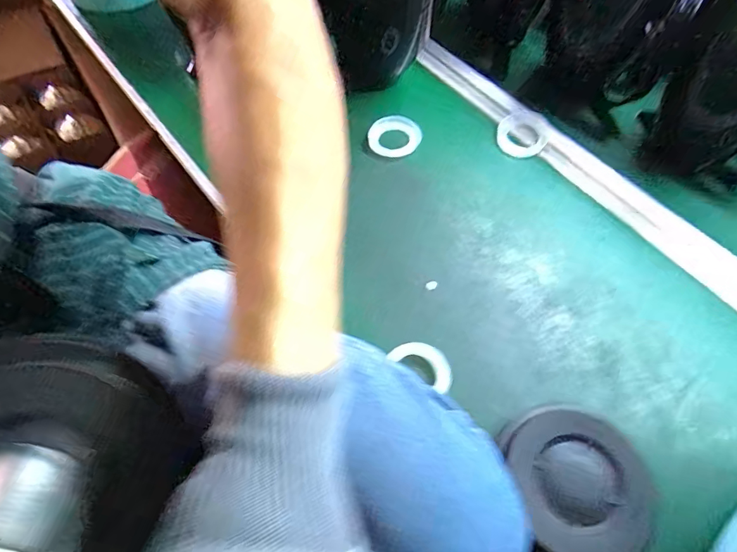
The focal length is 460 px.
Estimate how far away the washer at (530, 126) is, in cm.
54.7
